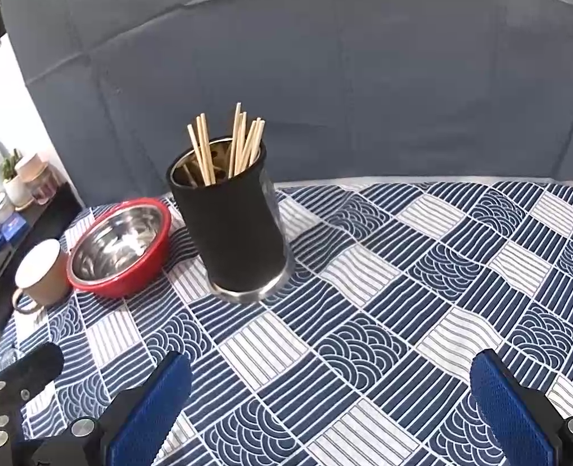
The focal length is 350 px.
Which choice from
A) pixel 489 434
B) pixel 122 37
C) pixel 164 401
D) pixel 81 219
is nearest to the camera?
pixel 164 401

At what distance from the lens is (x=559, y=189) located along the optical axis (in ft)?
1.460

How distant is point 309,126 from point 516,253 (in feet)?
1.125

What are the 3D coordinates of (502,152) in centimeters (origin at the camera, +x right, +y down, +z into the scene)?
(33.5, -13.3, 46.1)

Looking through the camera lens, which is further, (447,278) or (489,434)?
(447,278)

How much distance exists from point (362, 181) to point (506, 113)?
0.254 meters

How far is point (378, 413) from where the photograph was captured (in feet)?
0.932

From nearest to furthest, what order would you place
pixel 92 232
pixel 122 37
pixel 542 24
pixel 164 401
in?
pixel 164 401 < pixel 542 24 < pixel 122 37 < pixel 92 232

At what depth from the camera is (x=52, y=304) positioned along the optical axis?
18.57 inches

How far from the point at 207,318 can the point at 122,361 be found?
125 mm

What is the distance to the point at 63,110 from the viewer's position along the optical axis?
521 millimetres

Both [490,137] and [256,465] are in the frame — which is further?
[490,137]

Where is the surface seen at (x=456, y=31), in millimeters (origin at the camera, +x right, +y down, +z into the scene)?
(209, -266, 355)

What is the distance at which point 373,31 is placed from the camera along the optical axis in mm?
382

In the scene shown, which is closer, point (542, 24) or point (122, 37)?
point (542, 24)

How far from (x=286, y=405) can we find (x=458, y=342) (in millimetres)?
188

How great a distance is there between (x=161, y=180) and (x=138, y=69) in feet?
0.695

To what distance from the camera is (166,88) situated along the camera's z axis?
18.82 inches

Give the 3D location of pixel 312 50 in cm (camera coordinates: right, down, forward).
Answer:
(2.8, -24.2, 41.4)

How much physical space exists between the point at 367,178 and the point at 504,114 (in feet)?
0.797

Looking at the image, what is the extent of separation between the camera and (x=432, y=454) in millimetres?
241

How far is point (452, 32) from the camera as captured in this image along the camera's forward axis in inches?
14.09

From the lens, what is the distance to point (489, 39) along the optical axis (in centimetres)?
34.9
